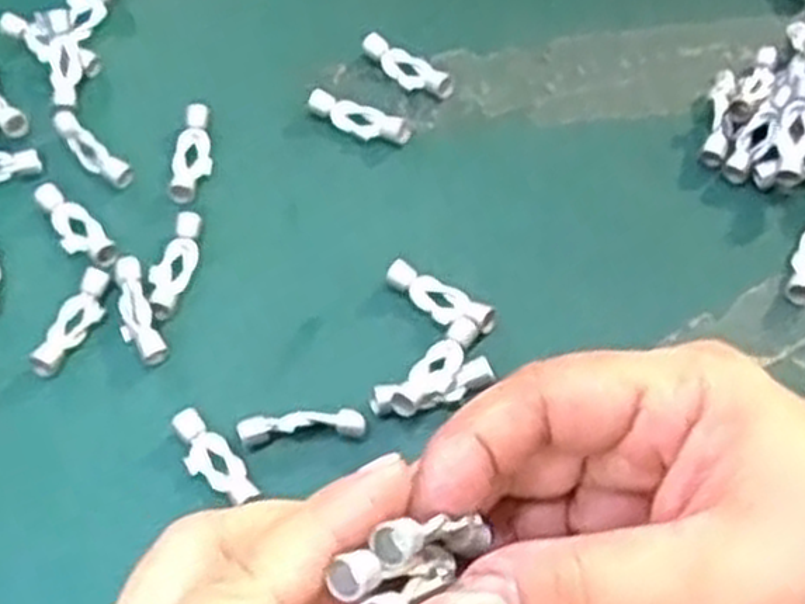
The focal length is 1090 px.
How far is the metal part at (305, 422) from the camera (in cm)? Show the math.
Opposite edges: (236, 432), (366, 420)
Real size ~ 3.9 cm
Apparent size = sqrt((366 - 236)**2 + (432 - 420)**2) = 131 px
Distance from the camera = focal length * real size / apparent size = 1090 * 3.9 / 131 = 32.5 cm
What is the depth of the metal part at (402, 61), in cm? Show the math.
Opposite edges: (362, 43), (452, 93)
Real size ~ 3.8 cm
Apparent size = sqrt((452 - 362)**2 + (93 - 43)**2) = 103 px
Distance from the camera = focal length * real size / apparent size = 1090 * 3.8 / 103 = 40.2 cm
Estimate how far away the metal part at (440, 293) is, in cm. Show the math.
Opposite edges: (386, 271), (493, 328)
Real size ~ 3.8 cm
Apparent size = sqrt((493 - 386)**2 + (328 - 271)**2) = 121 px
Distance from the camera = focal length * real size / apparent size = 1090 * 3.8 / 121 = 34.2 cm
